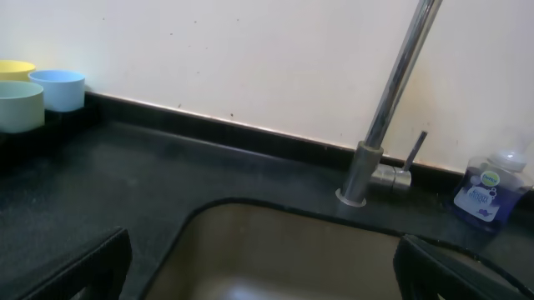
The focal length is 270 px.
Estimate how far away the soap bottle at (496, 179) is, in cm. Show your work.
True size ≈ 14.1 cm
Edge pixels: (471, 224), (518, 143)
Size in the image = √((518 − 471)² + (224 − 143)²) = 94 px
Distance from the camera = focal length × true size / size in the image = 270 × 14.1 / 94 = 40.5 cm
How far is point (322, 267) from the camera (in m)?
0.41
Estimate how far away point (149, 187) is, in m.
0.37
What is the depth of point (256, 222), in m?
0.39
